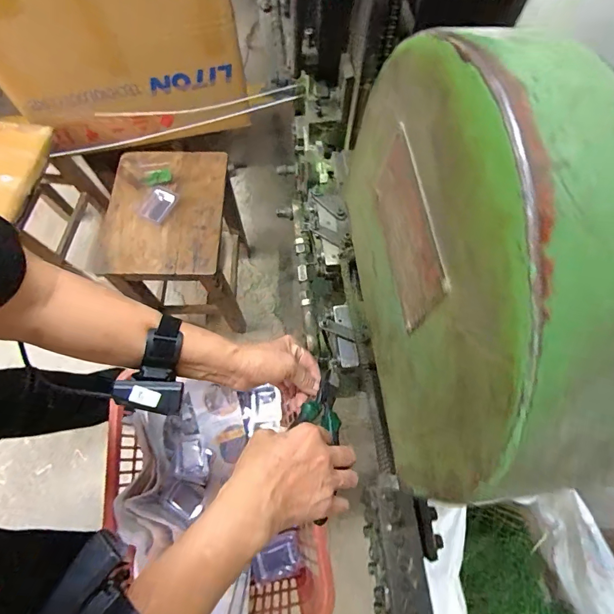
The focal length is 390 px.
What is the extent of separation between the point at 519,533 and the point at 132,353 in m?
0.76

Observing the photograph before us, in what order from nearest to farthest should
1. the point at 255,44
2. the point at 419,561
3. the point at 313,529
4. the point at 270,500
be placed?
the point at 270,500
the point at 419,561
the point at 313,529
the point at 255,44

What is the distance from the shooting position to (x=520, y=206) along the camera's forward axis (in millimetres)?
155

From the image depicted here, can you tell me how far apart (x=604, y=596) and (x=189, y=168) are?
3.431ft

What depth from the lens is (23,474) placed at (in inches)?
45.16

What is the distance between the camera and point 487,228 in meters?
0.18

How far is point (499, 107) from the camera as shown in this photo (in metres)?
0.16

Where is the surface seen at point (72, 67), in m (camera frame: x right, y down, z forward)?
(-0.600, -0.620, 0.955)

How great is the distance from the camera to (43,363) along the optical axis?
0.92 metres

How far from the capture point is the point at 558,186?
154mm

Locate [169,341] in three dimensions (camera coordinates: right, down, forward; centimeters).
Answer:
(-14.3, 3.3, 41.5)

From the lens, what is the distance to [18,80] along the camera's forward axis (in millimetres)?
960

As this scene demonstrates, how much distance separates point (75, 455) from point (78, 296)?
0.97 metres

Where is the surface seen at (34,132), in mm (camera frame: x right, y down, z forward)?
(-680, -441, 941)

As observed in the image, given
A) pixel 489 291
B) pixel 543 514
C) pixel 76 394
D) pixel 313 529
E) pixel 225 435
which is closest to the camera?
pixel 489 291

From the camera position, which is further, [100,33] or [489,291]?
[100,33]

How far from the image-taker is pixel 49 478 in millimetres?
1145

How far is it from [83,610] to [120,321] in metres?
0.23

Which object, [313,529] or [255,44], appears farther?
[255,44]

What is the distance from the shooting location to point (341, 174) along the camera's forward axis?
589mm

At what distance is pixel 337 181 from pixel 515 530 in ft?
2.34

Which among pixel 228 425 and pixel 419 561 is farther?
pixel 228 425

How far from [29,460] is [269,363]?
3.558 feet
